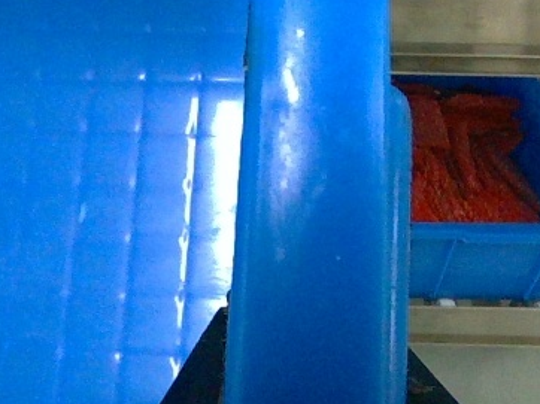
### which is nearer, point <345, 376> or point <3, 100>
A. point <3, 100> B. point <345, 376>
B

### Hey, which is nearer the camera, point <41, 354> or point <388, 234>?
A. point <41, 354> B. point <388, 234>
B

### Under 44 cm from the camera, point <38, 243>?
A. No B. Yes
B

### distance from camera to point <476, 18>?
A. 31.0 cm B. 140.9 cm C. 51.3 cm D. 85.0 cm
C

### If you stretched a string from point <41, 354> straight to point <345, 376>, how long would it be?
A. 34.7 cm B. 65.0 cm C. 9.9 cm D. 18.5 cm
D

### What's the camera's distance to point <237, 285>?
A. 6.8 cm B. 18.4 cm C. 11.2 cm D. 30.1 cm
A

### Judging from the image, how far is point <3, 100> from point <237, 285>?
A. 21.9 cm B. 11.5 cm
A

